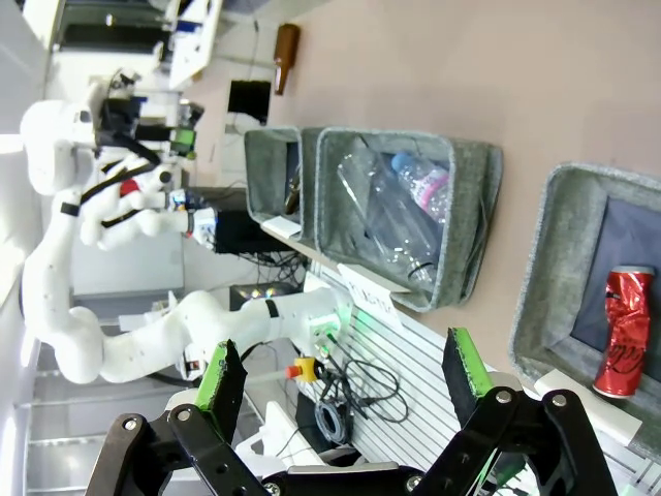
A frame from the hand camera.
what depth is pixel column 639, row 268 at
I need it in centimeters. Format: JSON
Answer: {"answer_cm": 27.6}
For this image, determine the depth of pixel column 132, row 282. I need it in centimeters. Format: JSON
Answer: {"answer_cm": 493.5}
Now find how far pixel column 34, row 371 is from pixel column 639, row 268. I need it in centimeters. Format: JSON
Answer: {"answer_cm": 465.5}
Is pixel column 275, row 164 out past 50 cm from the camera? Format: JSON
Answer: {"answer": true}
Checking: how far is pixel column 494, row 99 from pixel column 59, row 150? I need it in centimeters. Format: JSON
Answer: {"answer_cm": 70.9}
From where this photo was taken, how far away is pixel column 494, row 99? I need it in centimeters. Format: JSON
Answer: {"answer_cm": 43.9}
